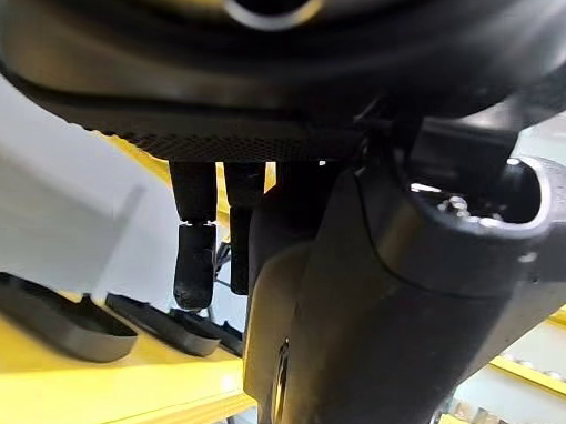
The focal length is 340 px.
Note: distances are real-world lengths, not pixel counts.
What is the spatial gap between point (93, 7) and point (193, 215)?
11.4 cm

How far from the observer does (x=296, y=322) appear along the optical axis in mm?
81

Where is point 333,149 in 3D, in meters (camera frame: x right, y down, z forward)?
(0.010, -0.013, 0.068)

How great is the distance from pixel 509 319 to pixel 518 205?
22 mm

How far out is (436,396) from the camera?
7.2 centimetres

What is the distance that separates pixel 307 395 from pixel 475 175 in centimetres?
6.3

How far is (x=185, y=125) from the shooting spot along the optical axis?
60 mm

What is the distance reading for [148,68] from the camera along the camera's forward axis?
0.049 metres

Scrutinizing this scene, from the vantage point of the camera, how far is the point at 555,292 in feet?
0.227

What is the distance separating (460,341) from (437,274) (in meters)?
0.017

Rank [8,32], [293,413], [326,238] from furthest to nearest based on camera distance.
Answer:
[293,413]
[326,238]
[8,32]

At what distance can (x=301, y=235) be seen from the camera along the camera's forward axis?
84mm

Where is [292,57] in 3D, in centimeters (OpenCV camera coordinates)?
(0.1, -2.2, 4.9)

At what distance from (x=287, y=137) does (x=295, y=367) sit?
2.28 inches

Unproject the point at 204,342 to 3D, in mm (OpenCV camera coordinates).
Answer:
(-169, 279, 691)

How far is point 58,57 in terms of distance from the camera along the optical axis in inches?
1.91

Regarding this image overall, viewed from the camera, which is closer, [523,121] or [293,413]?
[523,121]

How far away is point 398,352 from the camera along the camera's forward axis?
0.066m

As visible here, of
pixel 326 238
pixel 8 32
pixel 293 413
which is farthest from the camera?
pixel 293 413

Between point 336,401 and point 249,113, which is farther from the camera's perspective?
point 336,401

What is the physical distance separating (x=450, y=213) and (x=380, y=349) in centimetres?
3.1

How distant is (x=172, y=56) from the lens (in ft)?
0.158
